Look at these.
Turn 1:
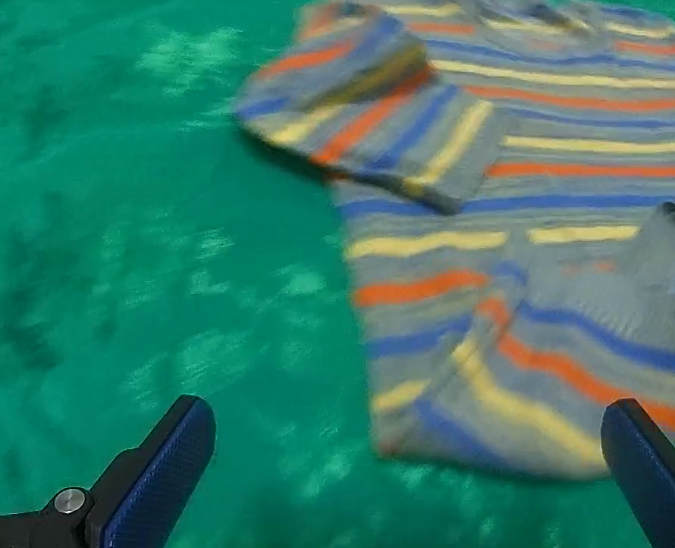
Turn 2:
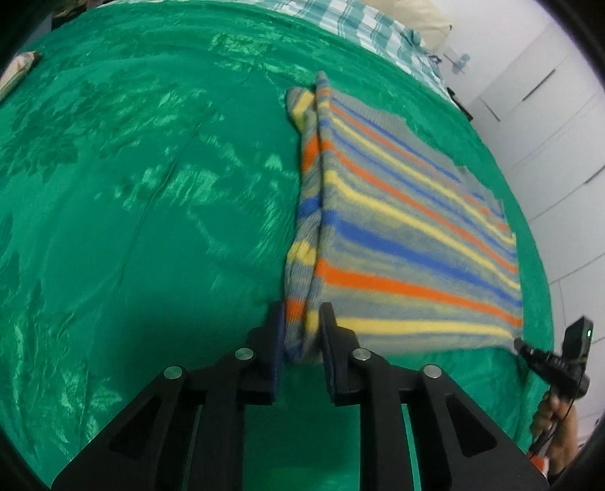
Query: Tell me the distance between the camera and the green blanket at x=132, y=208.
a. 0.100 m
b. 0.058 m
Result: a
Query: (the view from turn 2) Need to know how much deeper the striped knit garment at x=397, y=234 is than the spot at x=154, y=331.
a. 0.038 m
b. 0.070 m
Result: b
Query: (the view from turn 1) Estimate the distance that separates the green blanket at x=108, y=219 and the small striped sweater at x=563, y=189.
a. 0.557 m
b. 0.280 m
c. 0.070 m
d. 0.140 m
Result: b
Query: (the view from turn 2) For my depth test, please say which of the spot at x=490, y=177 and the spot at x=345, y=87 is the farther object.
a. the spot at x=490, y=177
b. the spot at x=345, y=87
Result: a
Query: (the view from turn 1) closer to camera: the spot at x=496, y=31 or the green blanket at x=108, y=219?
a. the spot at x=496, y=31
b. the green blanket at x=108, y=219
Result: b
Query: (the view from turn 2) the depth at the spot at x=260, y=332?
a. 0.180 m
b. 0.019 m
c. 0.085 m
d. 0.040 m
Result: c
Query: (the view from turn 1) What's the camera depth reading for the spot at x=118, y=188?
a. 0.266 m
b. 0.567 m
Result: a
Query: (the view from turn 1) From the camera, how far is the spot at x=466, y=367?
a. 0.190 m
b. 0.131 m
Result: a
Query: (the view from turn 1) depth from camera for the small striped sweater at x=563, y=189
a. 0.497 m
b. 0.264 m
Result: b
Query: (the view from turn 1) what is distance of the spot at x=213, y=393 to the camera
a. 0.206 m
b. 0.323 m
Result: a
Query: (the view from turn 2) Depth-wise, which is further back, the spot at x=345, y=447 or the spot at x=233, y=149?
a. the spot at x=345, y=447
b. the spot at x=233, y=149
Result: b
